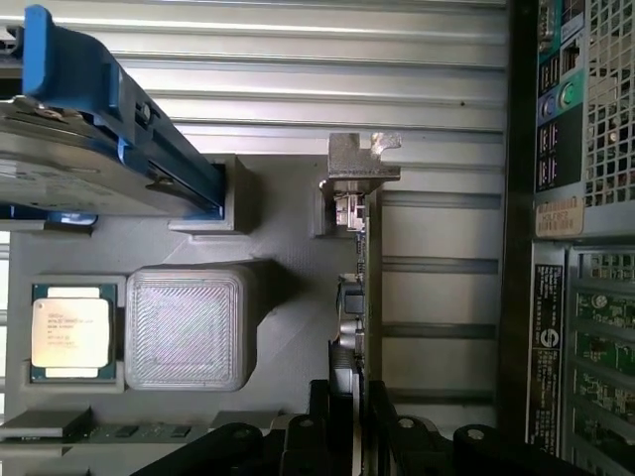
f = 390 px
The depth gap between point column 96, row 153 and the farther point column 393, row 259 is 135 mm.
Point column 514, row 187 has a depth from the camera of 217 mm.
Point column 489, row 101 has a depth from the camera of 239 mm.
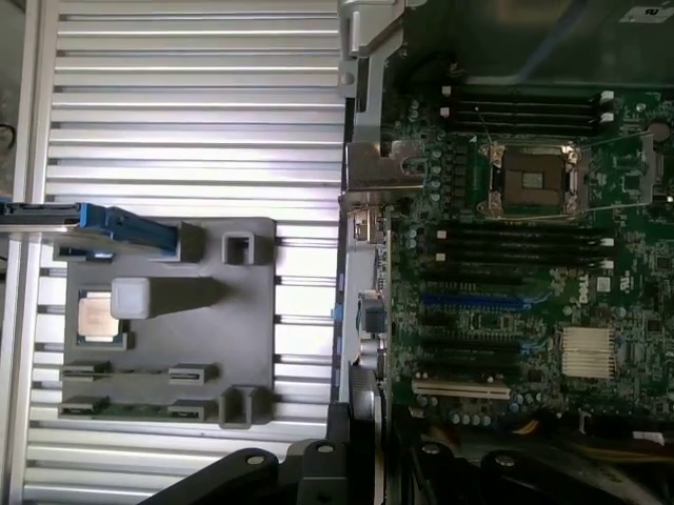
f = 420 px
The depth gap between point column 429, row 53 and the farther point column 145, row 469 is 65 mm.
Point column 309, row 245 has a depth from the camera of 424 mm.
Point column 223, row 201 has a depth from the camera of 432 mm.
